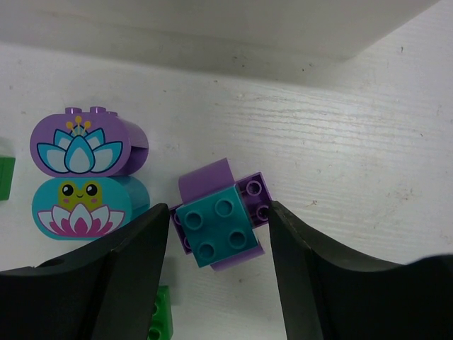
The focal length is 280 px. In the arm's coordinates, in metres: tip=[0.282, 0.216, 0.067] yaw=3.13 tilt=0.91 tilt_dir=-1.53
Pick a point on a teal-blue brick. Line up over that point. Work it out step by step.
Teal-blue brick: at (216, 223)
Going straight down, the gripper lands at: (218, 208)
Offset right in the picture ≈ 0.000 m
Offset up in the picture ≈ -0.006 m
Picture right, in the arm's axes = (cos(yaw), sin(yaw)) = (cos(3.13), sin(3.13)) = (-1.000, 0.012)
Picture up, in the arm's axes = (-sin(yaw), cos(yaw)) = (-0.012, -1.000)
Move = offset right · picture right + offset up · picture up = 0.000 · (-1.000, 0.012) + (-0.006) · (-0.012, -1.000) = (0.000, 0.006) m
New position = tip + move = (0.282, 0.216) + (0.000, 0.006) = (0.282, 0.222) m
Distance to move = √(0.000² + 0.006²) = 0.006 m
Already lined up (within 0.02 m)? 0.006 < 0.02, so yes
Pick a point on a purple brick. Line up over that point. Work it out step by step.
Purple brick: at (252, 188)
Going straight down, the gripper lands at: (218, 208)
Offset right in the picture ≈ 0.018 m
Offset up in the picture ≈ 0.010 m
Picture right, in the arm's axes = (cos(yaw), sin(yaw)) = (cos(3.13), sin(3.13)) = (-1.000, 0.012)
Picture up, in the arm's axes = (-sin(yaw), cos(yaw)) = (-0.012, -1.000)
Move = offset right · picture right + offset up · picture up = 0.018 · (-1.000, 0.012) + 0.010 · (-0.012, -1.000) = (-0.018, -0.010) m
New position = tip + move = (0.282, 0.216) + (-0.018, -0.010) = (0.264, 0.206) m
Distance to move = √((-0.018)² + (-0.010)²) = 0.021 m
Already lined up (within 0.02 m)? 0.021 ≥ 0.02, so no
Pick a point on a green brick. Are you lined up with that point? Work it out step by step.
Green brick: at (7, 162)
Going straight down, the gripper lands at: (218, 208)
Offset right in the picture ≈ -0.153 m
Offset up in the picture ≈ 0.028 m
Picture right, in the arm's axes = (cos(yaw), sin(yaw)) = (cos(3.13), sin(3.13)) = (-1.000, 0.012)
Picture up, in the arm's axes = (-sin(yaw), cos(yaw)) = (-0.012, -1.000)
Move = offset right · picture right + offset up · picture up = -0.153 · (-1.000, 0.012) + 0.028 · (-0.012, -1.000) = (0.153, -0.030) m
New position = tip + move = (0.282, 0.216) + (0.153, -0.030) = (0.435, 0.186) m
Distance to move = √(0.153² + (-0.030)²) = 0.156 m
Lined up (within 0.02 m)? 0.156 ≥ 0.02, so no
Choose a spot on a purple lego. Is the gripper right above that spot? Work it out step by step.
Purple lego: at (76, 143)
Going straight down, the gripper lands at: (218, 208)
Offset right in the picture ≈ -0.086 m
Offset up in the picture ≈ 0.037 m
Picture right, in the arm's axes = (cos(yaw), sin(yaw)) = (cos(3.13), sin(3.13)) = (-1.000, 0.012)
Picture up, in the arm's axes = (-sin(yaw), cos(yaw)) = (-0.012, -1.000)
Move = offset right · picture right + offset up · picture up = -0.086 · (-1.000, 0.012) + 0.037 · (-0.012, -1.000) = (0.086, -0.038) m
New position = tip + move = (0.282, 0.216) + (0.086, -0.038) = (0.368, 0.178) m
Distance to move = √(0.086² + (-0.038)²) = 0.094 m
Lined up (within 0.02 m)? 0.094 ≥ 0.02, so no
